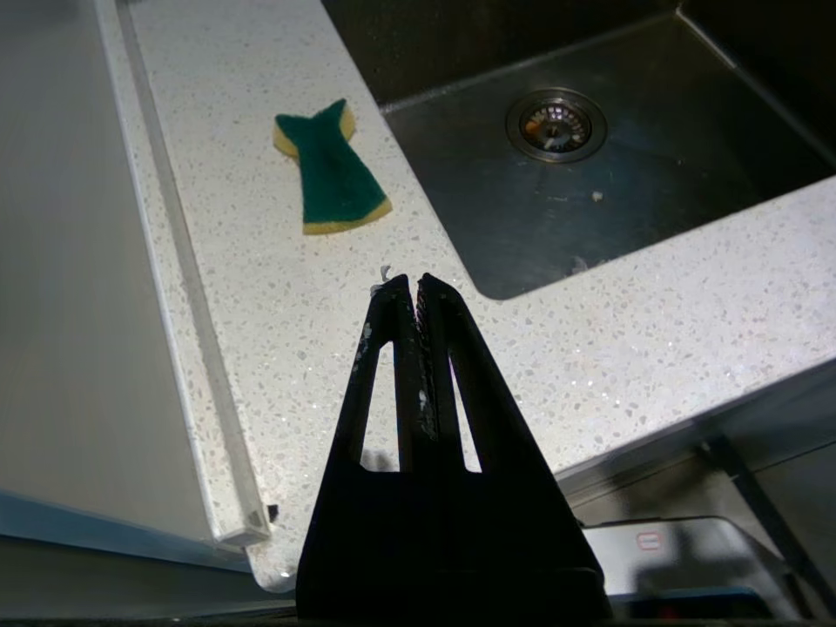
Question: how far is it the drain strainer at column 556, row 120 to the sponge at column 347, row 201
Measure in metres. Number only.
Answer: 0.440

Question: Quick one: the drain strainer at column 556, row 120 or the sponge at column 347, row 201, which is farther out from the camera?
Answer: drain strainer

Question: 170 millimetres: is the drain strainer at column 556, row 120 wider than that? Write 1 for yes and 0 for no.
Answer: 0

